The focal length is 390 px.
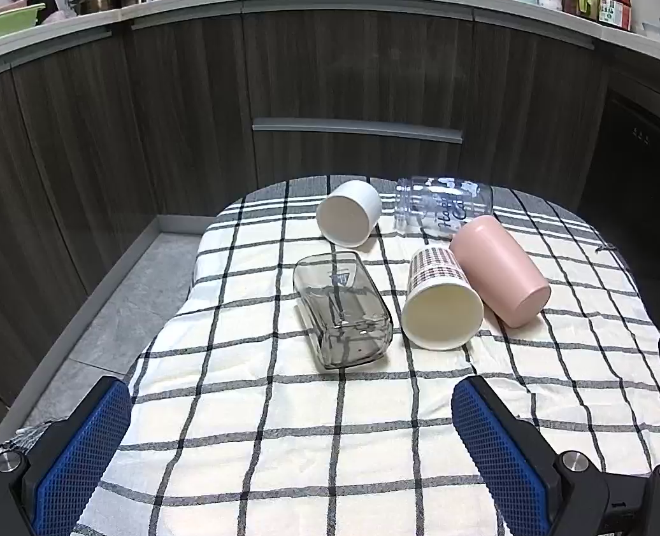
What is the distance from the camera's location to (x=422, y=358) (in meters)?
0.343

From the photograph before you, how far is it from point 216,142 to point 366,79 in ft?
1.595

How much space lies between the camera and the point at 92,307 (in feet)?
3.199

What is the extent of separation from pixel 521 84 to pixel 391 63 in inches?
14.12

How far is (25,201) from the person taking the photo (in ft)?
2.197

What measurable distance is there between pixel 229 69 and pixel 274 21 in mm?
190

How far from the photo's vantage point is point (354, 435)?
0.279m

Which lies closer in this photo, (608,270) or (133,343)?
(608,270)

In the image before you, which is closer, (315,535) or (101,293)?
(315,535)

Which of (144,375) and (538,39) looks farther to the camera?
(538,39)

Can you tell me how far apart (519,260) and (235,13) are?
93.4 centimetres

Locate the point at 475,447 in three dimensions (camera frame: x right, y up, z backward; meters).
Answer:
(0.040, -0.048, -0.093)

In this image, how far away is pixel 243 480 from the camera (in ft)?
0.800

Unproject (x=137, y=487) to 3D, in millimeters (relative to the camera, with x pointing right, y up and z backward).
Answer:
(-134, -160, -223)

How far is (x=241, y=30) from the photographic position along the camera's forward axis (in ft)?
2.905

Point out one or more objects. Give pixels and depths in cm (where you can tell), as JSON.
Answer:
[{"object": "white cup", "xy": [348, 220], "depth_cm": 45.4}, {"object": "plaid paper cup", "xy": [439, 298], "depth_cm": 32.5}, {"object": "square smoky glass", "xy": [342, 311]}, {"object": "floor", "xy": [118, 321], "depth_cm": 102.0}, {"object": "clear printed glass", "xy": [446, 212]}, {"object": "pink cup", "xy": [500, 270], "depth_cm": 36.2}]

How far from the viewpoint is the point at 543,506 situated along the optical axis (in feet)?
0.196

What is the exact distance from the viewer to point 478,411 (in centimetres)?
9.4
